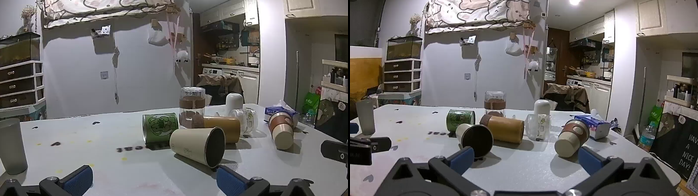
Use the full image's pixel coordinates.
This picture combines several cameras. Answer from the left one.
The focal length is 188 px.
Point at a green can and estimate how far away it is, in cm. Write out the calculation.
Location: (161, 127)
Endpoints: (143, 129), (178, 127)
Apparent span = sqrt((178 - 143)^2 + (129 - 127)^2) = 35 px
Actual span: about 8.7 cm
Distance from the camera = focal length * actual span / apparent span = 188 * 8.7 / 35 = 46.7 cm
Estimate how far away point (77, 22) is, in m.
1.08
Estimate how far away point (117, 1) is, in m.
1.09
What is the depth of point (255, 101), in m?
2.09
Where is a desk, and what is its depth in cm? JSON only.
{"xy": [104, 141], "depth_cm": 50.4}
